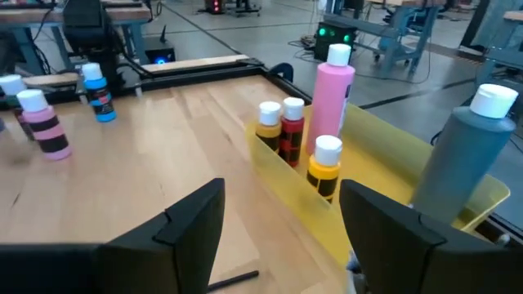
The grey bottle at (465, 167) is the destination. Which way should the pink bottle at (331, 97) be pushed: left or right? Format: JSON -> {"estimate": "right"}
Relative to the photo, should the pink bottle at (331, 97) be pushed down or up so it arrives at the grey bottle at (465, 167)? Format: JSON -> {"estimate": "down"}
